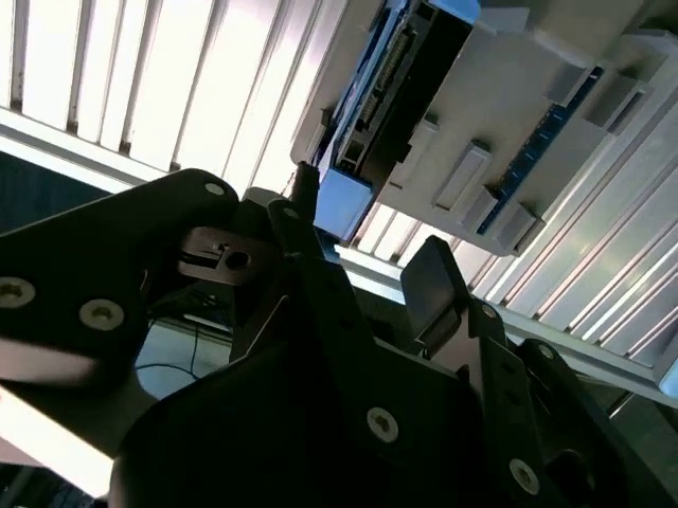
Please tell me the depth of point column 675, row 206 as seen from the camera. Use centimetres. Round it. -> 34 cm
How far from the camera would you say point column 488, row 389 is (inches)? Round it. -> 3 in
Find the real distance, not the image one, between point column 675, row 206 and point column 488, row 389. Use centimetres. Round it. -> 36 cm
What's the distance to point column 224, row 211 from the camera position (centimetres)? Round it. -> 11 cm
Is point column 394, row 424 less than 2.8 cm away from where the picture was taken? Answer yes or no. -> no
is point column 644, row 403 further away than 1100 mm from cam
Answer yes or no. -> yes
